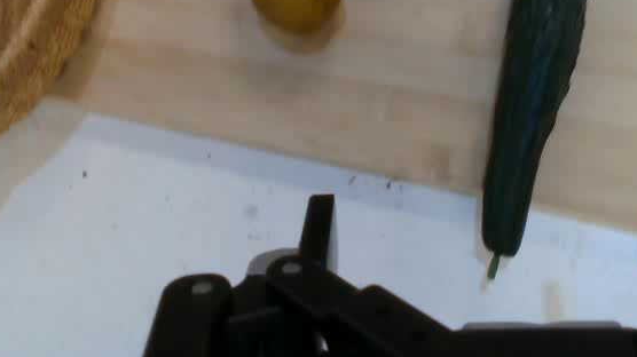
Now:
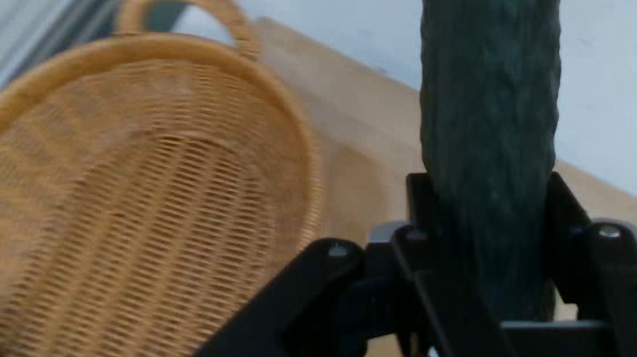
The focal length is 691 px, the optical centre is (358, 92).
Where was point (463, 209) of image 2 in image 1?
moved
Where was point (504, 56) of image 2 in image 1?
moved
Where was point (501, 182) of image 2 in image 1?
moved
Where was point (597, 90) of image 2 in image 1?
out of view
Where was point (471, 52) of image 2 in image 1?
moved
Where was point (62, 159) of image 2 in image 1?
out of view
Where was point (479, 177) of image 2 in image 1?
moved
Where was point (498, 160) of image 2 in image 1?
moved
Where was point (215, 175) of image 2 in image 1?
out of view
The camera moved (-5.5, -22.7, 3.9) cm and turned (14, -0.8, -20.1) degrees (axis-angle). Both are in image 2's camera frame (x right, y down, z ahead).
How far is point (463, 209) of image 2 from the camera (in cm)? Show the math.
Same point in image 1: it moved, so can't triangulate
Depth by eye ≈ 15.4 cm
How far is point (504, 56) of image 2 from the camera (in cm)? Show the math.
Same point in image 1: it moved, so can't triangulate
Depth by eye ≈ 14.5 cm
